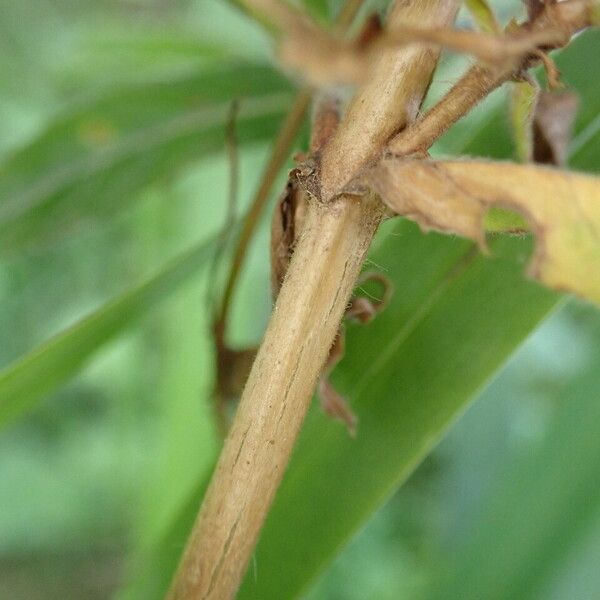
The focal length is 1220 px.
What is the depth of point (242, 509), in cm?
14.6
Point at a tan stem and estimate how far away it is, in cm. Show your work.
Pixel: (261, 201)
Edges: (217, 339), (305, 89)
Size in pixels = sqrt((305 - 217)**2 + (339 - 89)**2) = 265 px
Physical size ~ 4.5 cm
Distance from the camera = focal length * physical size / size in pixels = 1220 * 4.5 / 265 = 20.7 cm
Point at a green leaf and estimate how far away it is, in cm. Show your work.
Pixel: (396, 393)
Edges: (258, 597), (501, 240)
Size in pixels = sqrt((501 - 258)**2 + (597 - 240)**2) = 432 px
Physical size ~ 6.4 cm
Distance from the camera = focal length * physical size / size in pixels = 1220 * 6.4 / 432 = 18.1 cm
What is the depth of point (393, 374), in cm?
18.3
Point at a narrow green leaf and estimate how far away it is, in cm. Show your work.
Pixel: (523, 117)
Edges: (522, 161), (524, 81)
Size in pixels = sqrt((524 - 522)**2 + (161 - 81)**2) = 80 px
Physical size ~ 1.0 cm
Distance from the camera = focal length * physical size / size in pixels = 1220 * 1.0 / 80 = 15.2 cm
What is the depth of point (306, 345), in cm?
14.3
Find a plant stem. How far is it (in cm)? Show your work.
Pixel: (277, 395)
Edges: (199, 596), (352, 200)
Size in pixels = sqrt((352 - 199)**2 + (596 - 200)**2) = 425 px
Physical size ~ 5.0 cm
Distance from the camera = focal length * physical size / size in pixels = 1220 * 5.0 / 425 = 14.4 cm
